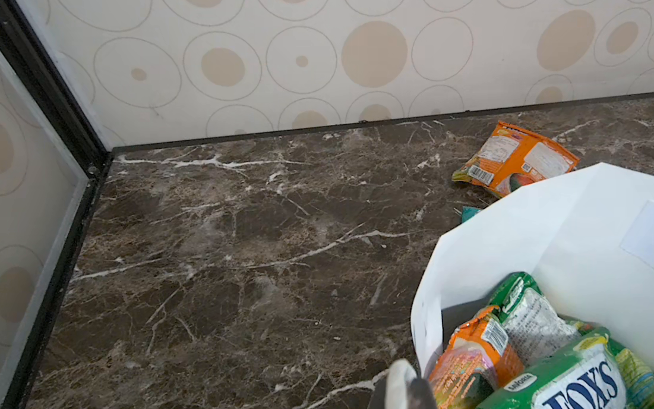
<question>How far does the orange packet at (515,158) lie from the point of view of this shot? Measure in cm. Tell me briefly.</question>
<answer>About 53.2 cm.</answer>
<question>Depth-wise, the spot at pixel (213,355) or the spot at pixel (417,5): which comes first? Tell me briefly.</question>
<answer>It's the spot at pixel (213,355).</answer>
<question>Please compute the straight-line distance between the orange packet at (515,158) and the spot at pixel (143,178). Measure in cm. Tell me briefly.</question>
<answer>The distance is about 52.8 cm.</answer>
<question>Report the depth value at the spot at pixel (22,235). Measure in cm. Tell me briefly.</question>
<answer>About 55.8 cm from the camera.</answer>
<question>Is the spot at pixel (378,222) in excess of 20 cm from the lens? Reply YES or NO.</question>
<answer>YES</answer>
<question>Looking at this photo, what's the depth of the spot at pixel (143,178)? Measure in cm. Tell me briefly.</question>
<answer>Around 61.5 cm.</answer>
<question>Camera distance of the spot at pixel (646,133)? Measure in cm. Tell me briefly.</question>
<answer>It's 58.8 cm away.</answer>
